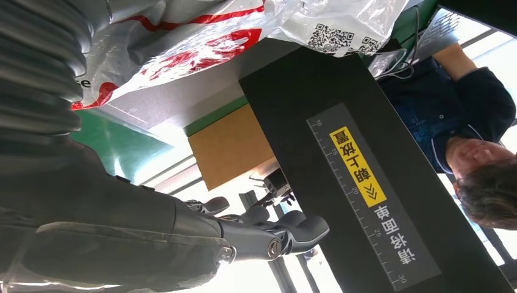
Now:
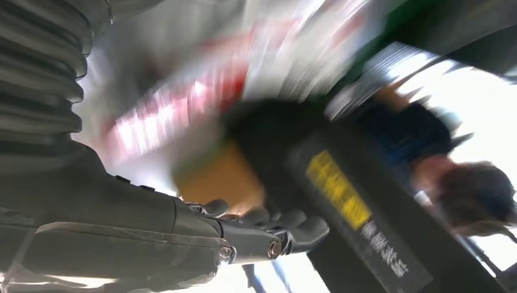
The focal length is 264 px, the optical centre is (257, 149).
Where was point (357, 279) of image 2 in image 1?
[359, 260]
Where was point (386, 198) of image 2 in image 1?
[407, 183]
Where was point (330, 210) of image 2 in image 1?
[342, 186]
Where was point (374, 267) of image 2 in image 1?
[379, 252]
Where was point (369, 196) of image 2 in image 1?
[389, 178]
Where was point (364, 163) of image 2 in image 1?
[390, 142]
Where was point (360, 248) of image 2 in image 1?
[367, 230]
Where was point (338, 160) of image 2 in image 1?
[361, 134]
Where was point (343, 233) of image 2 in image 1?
[352, 212]
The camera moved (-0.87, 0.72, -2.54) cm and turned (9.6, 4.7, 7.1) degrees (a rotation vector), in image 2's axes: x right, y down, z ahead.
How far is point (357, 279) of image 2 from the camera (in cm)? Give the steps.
Match in image 1: (359, 260)
Lens distortion: small
Without the rotation = (359, 260) rotated by (-9.6, -4.7, -7.1) degrees = (359, 298)
Shift in y = 298 - 279 = 19 px
Pixels from centre = 298 - 149 = 149 px
Depth = (focal length * move down - pixels from centre * move ahead) / shift = (264 * 0.72 - 149 * (-2.54)) / 19 = (190.08 - (-378.46)) / 19 = 568.54 / 19 = 29.9 cm
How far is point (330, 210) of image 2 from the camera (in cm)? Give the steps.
Match in image 1: (342, 186)
Lens distortion: small
Without the rotation = (342, 186) rotated by (-9.6, -4.7, -7.1) degrees = (328, 221)
Shift in y = 221 - 210 = 11 px
Pixels from centre = 221 - 149 = 72 px
Depth = (focal length * move down - pixels from centre * move ahead) / shift = (264 * 0.72 - 72 * (-2.54)) / 11 = (190.08 - (-182.88)) / 11 = 372.96 / 11 = 33.9 cm
